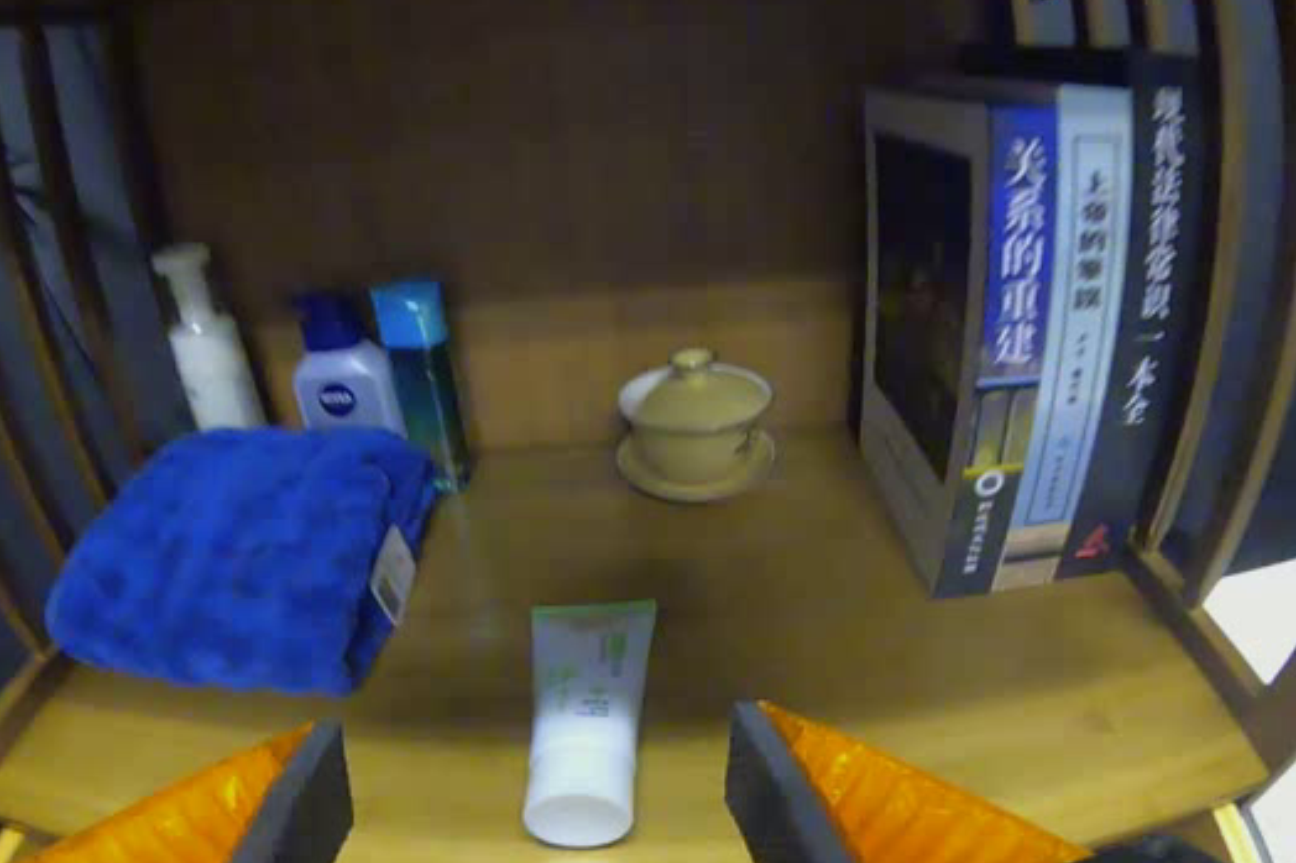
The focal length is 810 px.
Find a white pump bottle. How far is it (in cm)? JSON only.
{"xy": [208, 337], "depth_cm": 48.4}
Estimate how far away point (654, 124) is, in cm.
43.6
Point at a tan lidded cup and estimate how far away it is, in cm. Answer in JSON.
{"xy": [696, 424], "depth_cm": 42.2}
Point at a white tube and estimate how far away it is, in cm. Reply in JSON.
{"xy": [587, 723], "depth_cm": 27.6}
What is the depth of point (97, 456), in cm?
41.5
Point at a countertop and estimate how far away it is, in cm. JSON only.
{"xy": [1052, 703], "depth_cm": 26.1}
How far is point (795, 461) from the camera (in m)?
0.480
